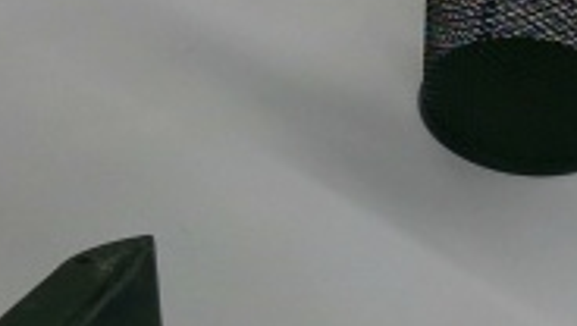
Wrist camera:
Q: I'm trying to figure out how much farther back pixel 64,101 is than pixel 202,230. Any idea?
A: About 0.063 metres.
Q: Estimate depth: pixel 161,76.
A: 0.303 metres.
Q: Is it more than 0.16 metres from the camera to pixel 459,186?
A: yes
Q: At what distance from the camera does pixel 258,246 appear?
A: Around 0.225 metres.
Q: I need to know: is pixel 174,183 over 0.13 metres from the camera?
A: yes
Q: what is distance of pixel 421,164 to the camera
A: 0.247 metres or so.
